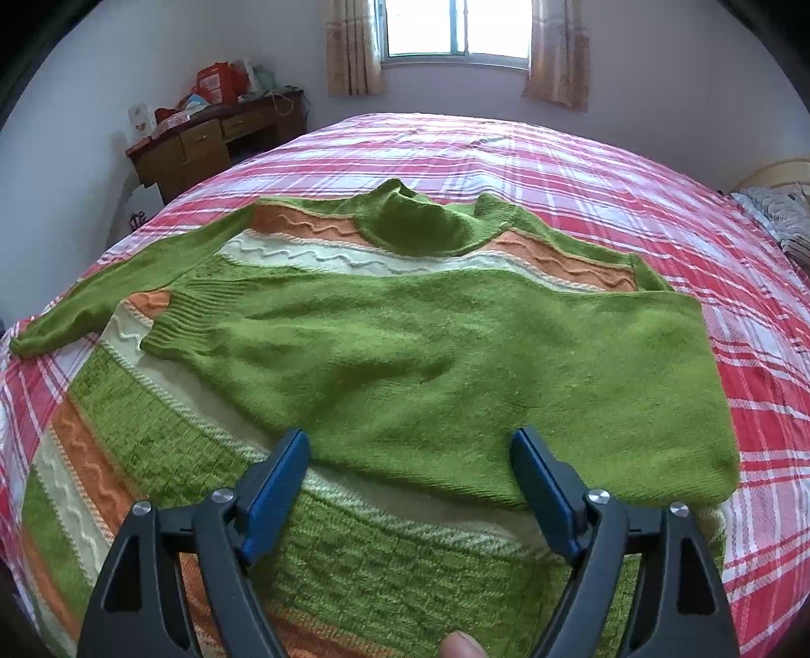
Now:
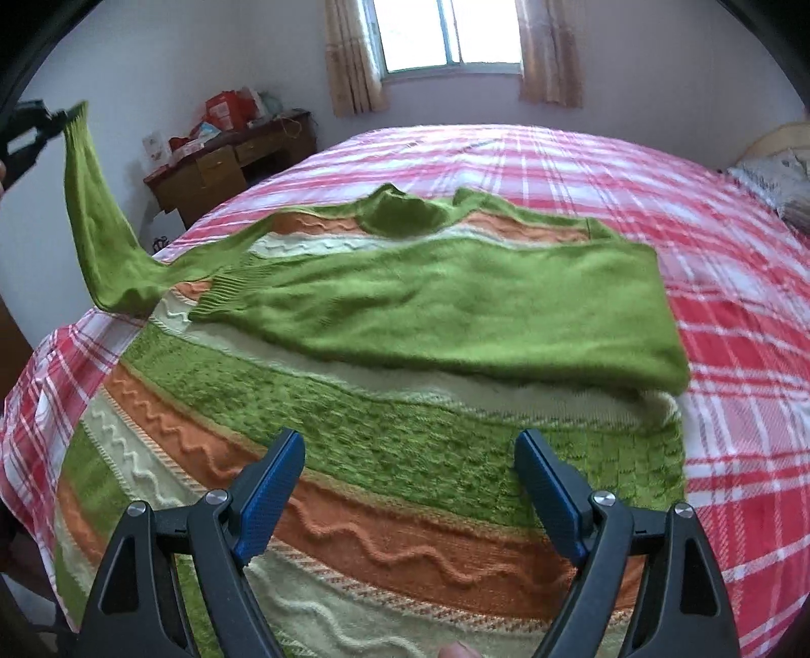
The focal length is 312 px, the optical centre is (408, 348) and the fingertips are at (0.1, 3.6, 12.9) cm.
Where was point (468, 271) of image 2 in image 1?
[513, 330]
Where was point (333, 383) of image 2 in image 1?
[343, 506]
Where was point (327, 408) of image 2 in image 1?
[339, 545]
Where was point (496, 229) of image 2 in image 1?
[533, 258]
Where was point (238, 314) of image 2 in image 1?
[200, 361]
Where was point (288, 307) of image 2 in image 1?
[267, 364]
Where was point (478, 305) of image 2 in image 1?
[528, 391]
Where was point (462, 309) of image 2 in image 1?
[511, 401]
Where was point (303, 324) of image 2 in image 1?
[288, 398]
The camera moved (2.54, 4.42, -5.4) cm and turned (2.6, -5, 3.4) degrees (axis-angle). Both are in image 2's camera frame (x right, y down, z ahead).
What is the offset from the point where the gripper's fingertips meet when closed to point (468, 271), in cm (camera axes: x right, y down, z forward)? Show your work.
Same point in image 1: (513, 330)
Lens distortion: small
With the camera's turn undone = (513, 330) rotated by (-2.6, 5, -3.4) degrees = (543, 337)
Disparity in x = 543 − 468 = 75 px
Pixels from centre = 543 − 408 = 135 px
Depth = (focal length × move right − pixels from centre × move ahead) / disparity = (312 × 2.54 − 135 × (-5.4)) / 75 = (792.48 − (-729)) / 75 = 1521.48 / 75 = 20.3 cm
Right of the camera ≈ 4.1 cm
Down from the camera ≈ -5.2 cm
Offset = (right, down, depth) − fingertips = (4.1, -5.2, 20.3) − (0.1, 3.6, 12.9) = (4.0, -8.8, 7.4) cm
If I closed now, would that point be between the fingertips? no
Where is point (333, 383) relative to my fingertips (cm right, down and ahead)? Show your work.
Same point in image 1: (343, 506)
Lens distortion: too large to triangulate
Estimated depth ≈ 15.1 cm
Right of the camera = (x − centre x) × depth / focal length = (333 − 408) × 15.1 / 312 = -3.6 cm
Down from the camera = (y − centre y) × depth / focal length = (383 − 348) × 15.1 / 312 = 1.7 cm
Offset = (right, down, depth) − fingertips = (-3.6, 1.7, 15.1) − (0.1, 3.6, 12.9) = (-3.7, -1.9, 2.2) cm
If I closed now, would that point be between the fingertips? no
